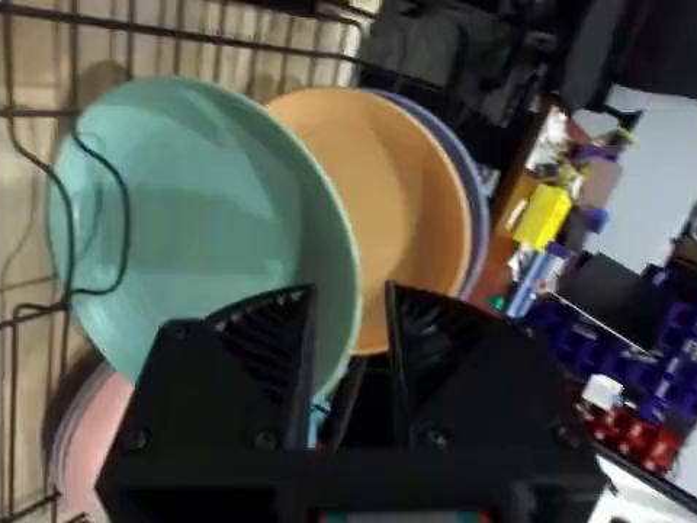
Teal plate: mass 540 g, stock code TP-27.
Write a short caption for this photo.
A black gripper reaches toward colorful plates in a wire rack.

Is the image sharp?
No, it is rather soft and blurry, especially in the background.

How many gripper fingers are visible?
Two gripper fingers are visible.

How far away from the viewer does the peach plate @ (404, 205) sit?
0.33 meters

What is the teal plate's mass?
The teal plate's mass is 540 g.

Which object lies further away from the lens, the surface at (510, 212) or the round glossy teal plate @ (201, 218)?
the surface at (510, 212)

